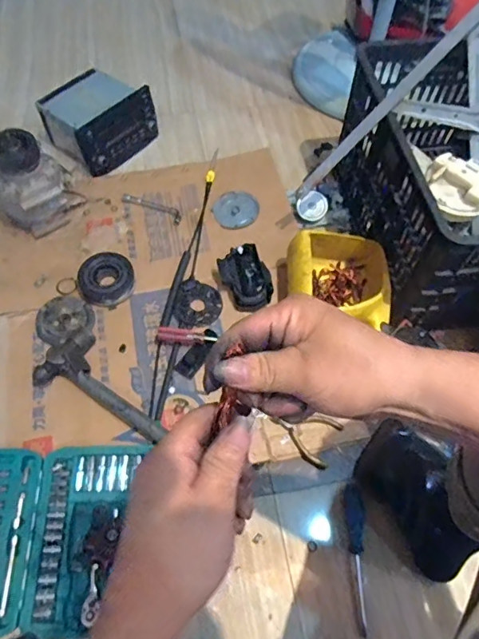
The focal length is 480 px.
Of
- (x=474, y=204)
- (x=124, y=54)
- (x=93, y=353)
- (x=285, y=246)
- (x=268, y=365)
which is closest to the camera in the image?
(x=268, y=365)

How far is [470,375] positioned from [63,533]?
0.646m

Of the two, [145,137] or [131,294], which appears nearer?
[131,294]

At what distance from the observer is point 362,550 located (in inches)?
28.29

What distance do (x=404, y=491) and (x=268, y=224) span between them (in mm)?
590

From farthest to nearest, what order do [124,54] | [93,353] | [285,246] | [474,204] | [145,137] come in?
[124,54], [145,137], [285,246], [93,353], [474,204]

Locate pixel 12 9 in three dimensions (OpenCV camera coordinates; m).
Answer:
(-0.690, -0.942, 1.447)

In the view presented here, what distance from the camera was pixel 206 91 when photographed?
1298mm

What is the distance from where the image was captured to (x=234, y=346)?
29.4 centimetres

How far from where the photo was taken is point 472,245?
0.676m

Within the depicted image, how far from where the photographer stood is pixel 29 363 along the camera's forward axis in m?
0.866

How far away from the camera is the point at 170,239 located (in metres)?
1.014

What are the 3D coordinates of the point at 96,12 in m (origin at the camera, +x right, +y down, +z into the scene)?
(-0.446, -0.960, 1.490)

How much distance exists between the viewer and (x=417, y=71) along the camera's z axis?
788mm

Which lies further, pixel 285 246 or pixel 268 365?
pixel 285 246

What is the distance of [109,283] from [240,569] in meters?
0.559

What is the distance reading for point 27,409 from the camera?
823mm

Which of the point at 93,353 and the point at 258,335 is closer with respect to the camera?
the point at 258,335

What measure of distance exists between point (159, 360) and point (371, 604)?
507 mm

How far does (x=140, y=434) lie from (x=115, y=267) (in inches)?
13.23

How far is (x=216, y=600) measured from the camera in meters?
0.675

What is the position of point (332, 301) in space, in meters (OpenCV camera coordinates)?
(0.177, -0.034, 0.907)

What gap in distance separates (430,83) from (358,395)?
0.981 meters
